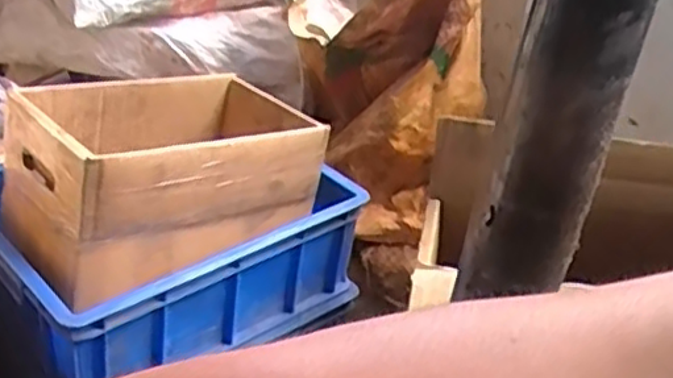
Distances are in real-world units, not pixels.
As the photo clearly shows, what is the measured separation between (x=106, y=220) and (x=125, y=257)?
65mm

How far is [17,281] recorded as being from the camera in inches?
30.54

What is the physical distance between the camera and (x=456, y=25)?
3.455 ft

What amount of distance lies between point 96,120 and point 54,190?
164mm

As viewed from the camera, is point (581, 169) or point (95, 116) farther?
point (95, 116)

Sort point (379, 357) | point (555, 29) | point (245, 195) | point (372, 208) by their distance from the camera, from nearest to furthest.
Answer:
point (379, 357) < point (555, 29) < point (245, 195) < point (372, 208)

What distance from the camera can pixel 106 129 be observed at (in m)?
0.942

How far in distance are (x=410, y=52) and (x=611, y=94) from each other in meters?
0.734

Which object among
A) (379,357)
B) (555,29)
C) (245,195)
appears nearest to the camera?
(379,357)

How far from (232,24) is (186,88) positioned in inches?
16.45

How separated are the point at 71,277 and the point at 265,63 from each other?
577 mm

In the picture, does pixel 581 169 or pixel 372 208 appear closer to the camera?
pixel 581 169

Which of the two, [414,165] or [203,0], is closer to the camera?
[414,165]

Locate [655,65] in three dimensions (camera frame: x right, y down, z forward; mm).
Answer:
(401, -156, 1009)

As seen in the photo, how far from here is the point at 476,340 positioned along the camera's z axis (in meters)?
0.269

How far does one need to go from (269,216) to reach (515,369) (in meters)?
0.656

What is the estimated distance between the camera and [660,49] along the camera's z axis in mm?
1000

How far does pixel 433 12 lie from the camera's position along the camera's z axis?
3.610 feet

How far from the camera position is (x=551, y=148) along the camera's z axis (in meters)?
0.442

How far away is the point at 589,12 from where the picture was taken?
0.412 meters

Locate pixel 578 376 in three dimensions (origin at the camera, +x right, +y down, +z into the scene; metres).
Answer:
(0.082, 0.064, 0.272)

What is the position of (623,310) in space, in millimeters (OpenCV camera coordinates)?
(106, 45, 295)

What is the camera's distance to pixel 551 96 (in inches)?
16.96
